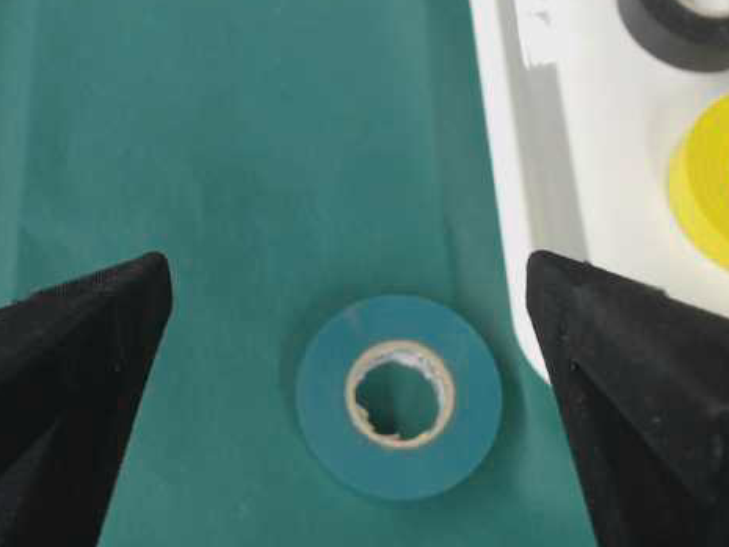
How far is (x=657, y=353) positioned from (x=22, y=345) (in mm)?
67

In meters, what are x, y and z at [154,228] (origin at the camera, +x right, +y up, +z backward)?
(-0.078, 0.017, -0.378)

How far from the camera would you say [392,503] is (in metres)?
0.35

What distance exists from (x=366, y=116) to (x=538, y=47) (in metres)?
0.08

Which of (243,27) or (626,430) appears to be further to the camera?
(243,27)

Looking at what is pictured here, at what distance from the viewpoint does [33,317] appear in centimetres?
11.9

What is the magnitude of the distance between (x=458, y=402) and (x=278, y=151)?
0.12 m

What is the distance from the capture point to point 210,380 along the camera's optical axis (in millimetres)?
360

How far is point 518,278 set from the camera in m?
0.34

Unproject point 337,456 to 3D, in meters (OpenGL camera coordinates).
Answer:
(-0.009, -0.061, -0.338)

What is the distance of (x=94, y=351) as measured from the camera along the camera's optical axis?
127 millimetres

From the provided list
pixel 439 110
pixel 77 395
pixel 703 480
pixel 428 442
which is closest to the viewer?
pixel 703 480

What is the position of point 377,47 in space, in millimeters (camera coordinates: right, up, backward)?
(5, 92, -412)

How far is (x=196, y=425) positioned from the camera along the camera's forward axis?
35.4 centimetres

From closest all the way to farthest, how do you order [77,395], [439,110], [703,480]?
1. [703,480]
2. [77,395]
3. [439,110]

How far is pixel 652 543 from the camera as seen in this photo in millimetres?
118

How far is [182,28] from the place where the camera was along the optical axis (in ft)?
1.34

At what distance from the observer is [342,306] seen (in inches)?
14.69

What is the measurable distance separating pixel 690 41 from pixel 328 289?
0.17m

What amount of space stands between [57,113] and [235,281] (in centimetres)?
9.8

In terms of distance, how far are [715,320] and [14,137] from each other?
0.33 m

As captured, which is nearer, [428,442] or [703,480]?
[703,480]

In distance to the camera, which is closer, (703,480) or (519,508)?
(703,480)
